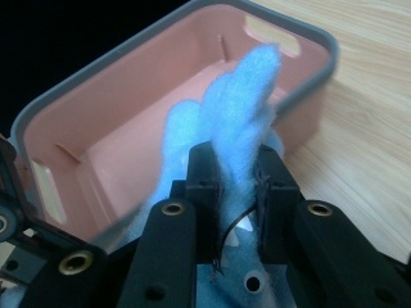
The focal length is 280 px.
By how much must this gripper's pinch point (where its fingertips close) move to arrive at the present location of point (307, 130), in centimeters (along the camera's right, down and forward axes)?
(8.8, -2.9, 14.9)

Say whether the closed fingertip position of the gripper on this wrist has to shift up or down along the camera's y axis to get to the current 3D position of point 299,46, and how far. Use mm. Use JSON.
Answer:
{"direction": "up", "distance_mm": 104}

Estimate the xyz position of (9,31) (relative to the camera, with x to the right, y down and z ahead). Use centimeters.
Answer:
(-28.0, -17.6, 39.3)

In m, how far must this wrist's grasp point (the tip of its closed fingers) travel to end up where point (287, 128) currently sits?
0.137

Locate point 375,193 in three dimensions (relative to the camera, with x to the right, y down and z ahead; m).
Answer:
(0.141, 0.033, 0.232)

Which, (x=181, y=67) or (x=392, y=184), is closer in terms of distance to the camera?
(x=392, y=184)

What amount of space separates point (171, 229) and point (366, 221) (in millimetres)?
213

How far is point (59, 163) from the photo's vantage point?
308 mm

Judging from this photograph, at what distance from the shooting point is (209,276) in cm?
8.0

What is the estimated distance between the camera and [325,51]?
228 millimetres

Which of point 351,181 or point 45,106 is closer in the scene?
point 351,181

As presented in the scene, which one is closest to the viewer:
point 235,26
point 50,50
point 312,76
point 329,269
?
point 329,269

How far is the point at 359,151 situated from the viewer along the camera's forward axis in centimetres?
25.7

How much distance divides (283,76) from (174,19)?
5.46 inches

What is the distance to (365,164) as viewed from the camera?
0.814 ft

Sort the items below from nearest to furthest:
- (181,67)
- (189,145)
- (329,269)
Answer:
(329,269) < (189,145) < (181,67)

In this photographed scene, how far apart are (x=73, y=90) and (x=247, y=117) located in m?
0.275

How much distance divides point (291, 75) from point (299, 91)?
0.331ft

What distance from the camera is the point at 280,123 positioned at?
0.711 ft

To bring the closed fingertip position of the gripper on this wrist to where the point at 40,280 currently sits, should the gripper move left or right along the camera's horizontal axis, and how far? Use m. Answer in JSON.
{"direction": "left", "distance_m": 0.038}

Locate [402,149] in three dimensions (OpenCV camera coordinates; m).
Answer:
(0.174, -0.004, 0.247)

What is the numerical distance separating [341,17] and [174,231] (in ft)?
1.349

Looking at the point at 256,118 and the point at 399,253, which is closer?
the point at 256,118

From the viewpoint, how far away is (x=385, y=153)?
0.817ft

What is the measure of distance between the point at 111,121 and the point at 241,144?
29.4 centimetres

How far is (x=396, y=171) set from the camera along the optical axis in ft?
0.780

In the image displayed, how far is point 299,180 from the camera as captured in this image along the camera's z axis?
0.256m
